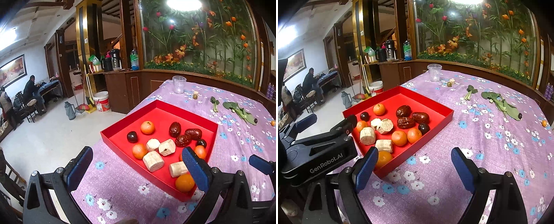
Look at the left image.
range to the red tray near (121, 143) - 25.4 cm
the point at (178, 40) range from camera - 105.6 cm
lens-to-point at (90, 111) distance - 200.9 cm
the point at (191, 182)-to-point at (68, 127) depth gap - 150.5 cm
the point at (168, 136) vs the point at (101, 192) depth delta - 12.0 cm
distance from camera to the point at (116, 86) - 161.0 cm
